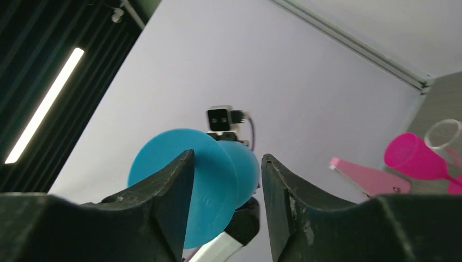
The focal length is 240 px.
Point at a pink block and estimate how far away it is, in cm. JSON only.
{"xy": [377, 182], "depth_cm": 62.2}
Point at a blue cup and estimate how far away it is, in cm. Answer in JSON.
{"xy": [226, 170], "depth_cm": 15.5}
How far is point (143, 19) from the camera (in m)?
2.228
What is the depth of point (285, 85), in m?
0.821
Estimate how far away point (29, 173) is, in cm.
218.5
